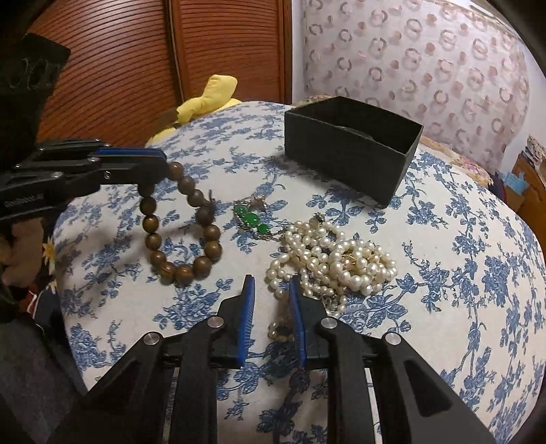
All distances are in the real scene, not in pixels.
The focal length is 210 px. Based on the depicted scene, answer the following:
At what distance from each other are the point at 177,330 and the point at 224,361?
0.071m

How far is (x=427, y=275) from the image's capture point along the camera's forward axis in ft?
0.421

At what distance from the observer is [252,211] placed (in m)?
0.180

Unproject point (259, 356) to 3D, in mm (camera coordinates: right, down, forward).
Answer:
(-7, 72, 105)

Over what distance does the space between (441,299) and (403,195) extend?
11.5cm

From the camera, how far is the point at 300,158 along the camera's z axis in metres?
0.219

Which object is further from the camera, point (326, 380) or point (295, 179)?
point (295, 179)

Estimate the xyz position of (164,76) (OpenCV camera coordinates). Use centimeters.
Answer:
(-43.7, -62.5, 60.0)

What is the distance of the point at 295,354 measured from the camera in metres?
0.105

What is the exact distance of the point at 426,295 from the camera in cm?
11.8

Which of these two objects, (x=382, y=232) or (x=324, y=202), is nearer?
(x=382, y=232)

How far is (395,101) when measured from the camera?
4.696 ft

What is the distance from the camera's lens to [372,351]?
6.3 cm

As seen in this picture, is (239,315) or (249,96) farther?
(249,96)

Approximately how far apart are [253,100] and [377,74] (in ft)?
4.338

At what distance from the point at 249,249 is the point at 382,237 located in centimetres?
10.7

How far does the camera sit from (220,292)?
0.436 feet
